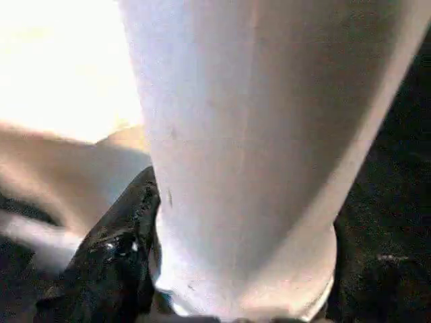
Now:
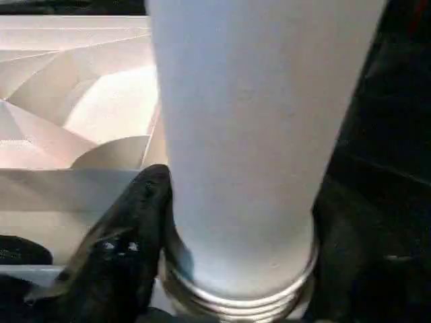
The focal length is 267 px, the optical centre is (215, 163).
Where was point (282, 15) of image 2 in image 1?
out of view
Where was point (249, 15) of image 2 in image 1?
out of view
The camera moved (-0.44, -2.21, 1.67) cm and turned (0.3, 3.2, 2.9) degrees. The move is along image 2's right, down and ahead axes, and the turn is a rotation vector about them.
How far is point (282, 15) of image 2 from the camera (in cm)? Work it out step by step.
Same point in image 1: out of view, so can't triangulate
Estimated depth ~ 3.8 cm
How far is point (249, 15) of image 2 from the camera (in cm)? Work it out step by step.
Same point in image 1: out of view, so can't triangulate
Estimated depth ~ 3.9 cm
